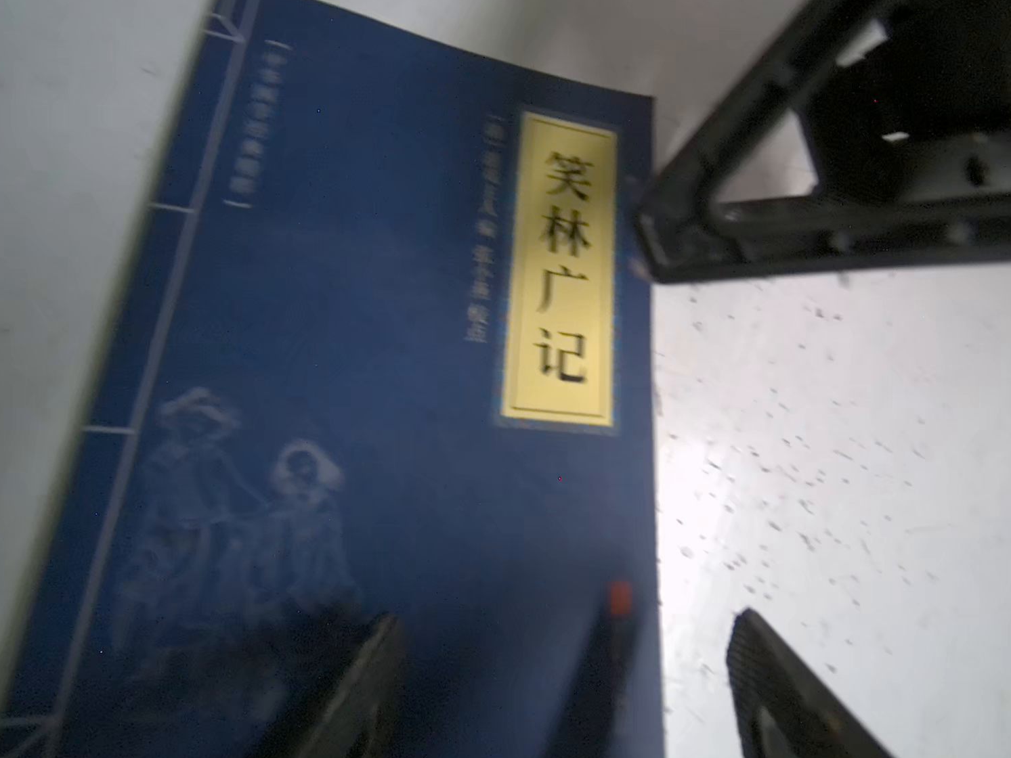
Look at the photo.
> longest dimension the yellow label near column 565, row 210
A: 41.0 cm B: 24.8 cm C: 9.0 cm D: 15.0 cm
C
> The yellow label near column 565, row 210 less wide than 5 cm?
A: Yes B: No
A
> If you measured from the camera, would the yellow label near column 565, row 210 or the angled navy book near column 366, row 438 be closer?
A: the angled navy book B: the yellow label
A
